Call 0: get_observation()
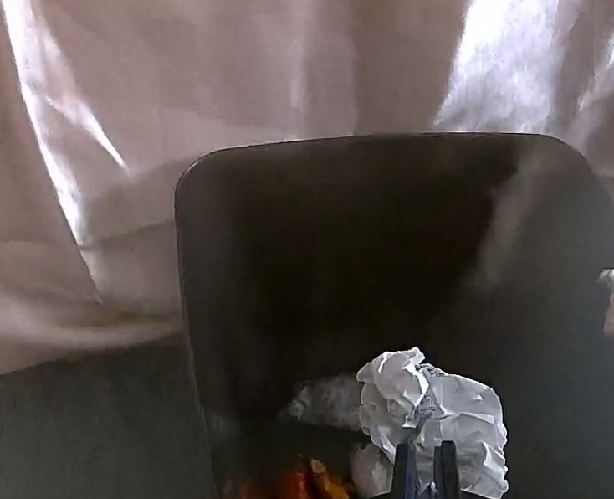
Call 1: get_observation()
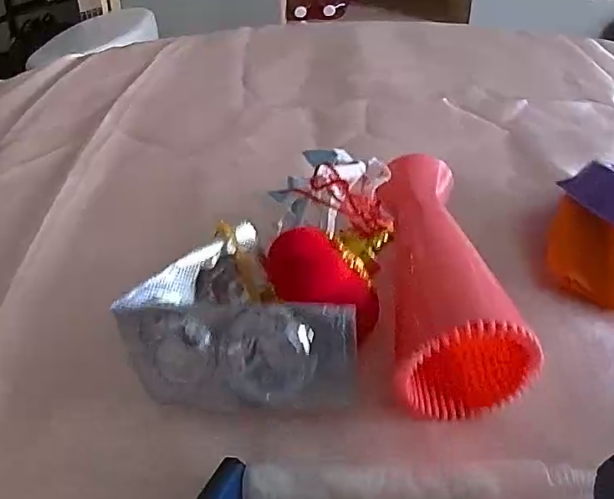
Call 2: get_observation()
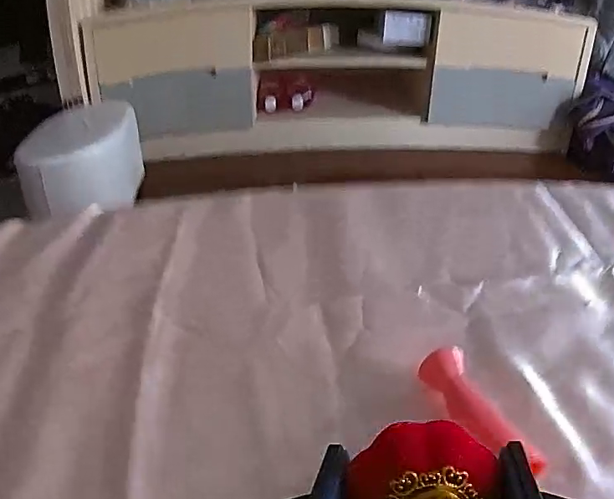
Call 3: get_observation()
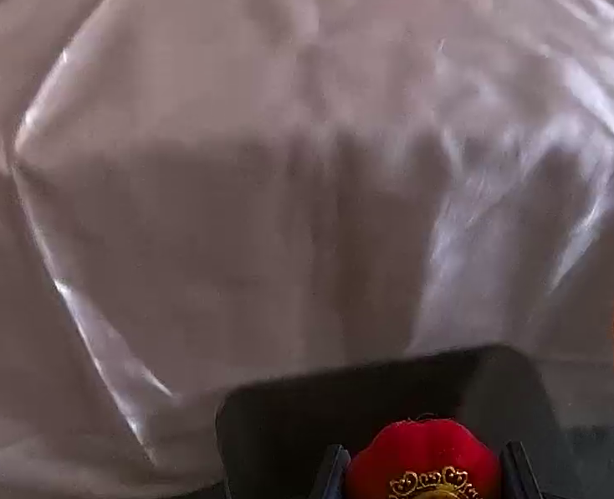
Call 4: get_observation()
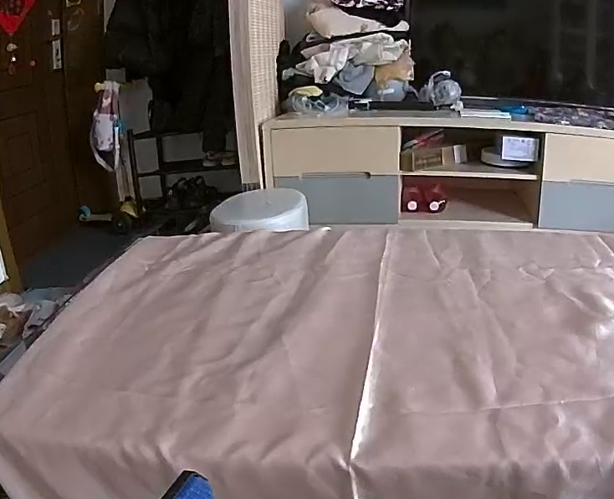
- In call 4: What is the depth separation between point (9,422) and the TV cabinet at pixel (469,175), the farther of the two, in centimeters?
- Relative to the camera, the TV cabinet at pixel (469,175) is deeper than point (9,422) by 134.5 cm.
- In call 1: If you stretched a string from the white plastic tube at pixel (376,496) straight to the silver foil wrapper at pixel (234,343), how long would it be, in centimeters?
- The actual distance between the white plastic tube at pixel (376,496) and the silver foil wrapper at pixel (234,343) is close to 4.8 cm.
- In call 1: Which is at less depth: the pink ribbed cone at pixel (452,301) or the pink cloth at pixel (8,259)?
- Between the pink ribbed cone at pixel (452,301) and the pink cloth at pixel (8,259), the one more in the foreground is the pink ribbed cone.
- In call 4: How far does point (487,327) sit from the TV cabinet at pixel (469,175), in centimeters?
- From the TV cabinet at pixel (469,175) to point (487,327) it is 136.3 cm.
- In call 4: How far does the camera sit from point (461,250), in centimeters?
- Looking through the camera, point (461,250) is about 71.7 cm away.
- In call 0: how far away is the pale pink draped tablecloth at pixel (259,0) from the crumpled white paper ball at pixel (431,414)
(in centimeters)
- In the real scene, the crumpled white paper ball at pixel (431,414) and the pale pink draped tablecloth at pixel (259,0) are separated by 14.2 cm, point to point.
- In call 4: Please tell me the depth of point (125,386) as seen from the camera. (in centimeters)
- The distance between the lens and point (125,386) is 46.8 cm.
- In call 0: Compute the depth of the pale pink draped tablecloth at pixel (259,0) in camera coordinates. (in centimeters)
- The distance from the camera to the pale pink draped tablecloth at pixel (259,0) is 16.3 cm.
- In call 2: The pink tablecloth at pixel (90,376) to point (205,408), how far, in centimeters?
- Measured in 3D, the distance from the pink tablecloth at pixel (90,376) to point (205,408) is 8.6 cm.
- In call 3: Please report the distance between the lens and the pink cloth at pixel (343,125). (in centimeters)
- The depth of the pink cloth at pixel (343,125) is 17.7 cm.
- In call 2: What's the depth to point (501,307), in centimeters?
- The z-distance from the camera to point (501,307) is 34.1 cm.
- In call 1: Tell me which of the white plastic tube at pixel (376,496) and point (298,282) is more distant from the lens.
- Of the white plastic tube at pixel (376,496) and point (298,282), the one farther from the camera is point (298,282).
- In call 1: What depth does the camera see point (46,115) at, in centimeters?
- The range from the camera to point (46,115) is 30.1 cm.
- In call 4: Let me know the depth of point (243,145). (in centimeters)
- By my estimate, point (243,145) is 181.0 cm from the camera.
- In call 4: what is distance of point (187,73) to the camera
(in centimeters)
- Point (187,73) has a depth from the camera of 211.1 cm.
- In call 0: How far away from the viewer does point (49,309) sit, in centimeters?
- The camera is separated from point (49,309) by 24.2 cm.
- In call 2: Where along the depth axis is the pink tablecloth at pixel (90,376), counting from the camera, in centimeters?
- From where the picture was taken, the pink tablecloth at pixel (90,376) is about 30.5 cm away.
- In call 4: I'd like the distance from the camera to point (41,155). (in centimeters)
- The distance between the lens and point (41,155) is 224.1 cm.
